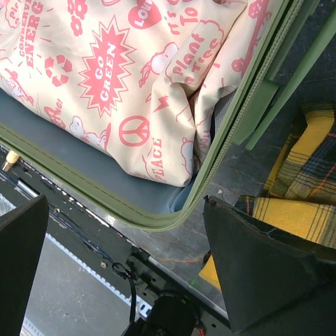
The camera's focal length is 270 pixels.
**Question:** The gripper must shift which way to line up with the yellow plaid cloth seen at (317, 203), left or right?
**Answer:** right

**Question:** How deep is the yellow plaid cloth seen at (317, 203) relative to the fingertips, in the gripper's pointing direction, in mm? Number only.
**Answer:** 45

